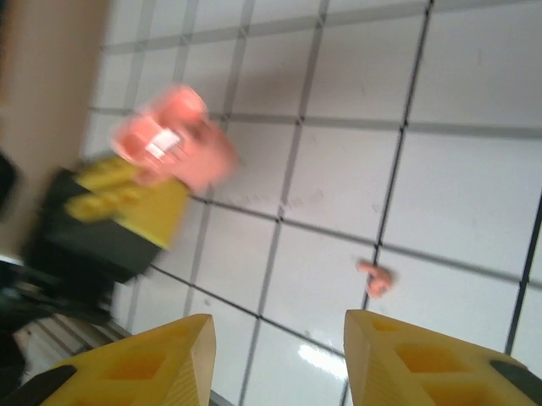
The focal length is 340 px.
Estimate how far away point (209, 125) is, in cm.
17.9
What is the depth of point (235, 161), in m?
0.19
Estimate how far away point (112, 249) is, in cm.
18.9
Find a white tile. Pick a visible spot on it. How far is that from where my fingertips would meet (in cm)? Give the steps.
Where the fingertips would meet: at (278, 329), depth ≈ 9.3 cm
White tile: at (467, 190), depth ≈ 24.5 cm
Forward = object depth - fingertip depth = 24.5 - 9.3 = 15.2 cm
Right of the fingertips ≈ 14.4 cm
Down from the fingertips ≈ -4.6 cm
Straight-line distance = √(forward² + right² + down²) = √(15.2² + 14.4² + (-4.6)²) = 21.4 cm
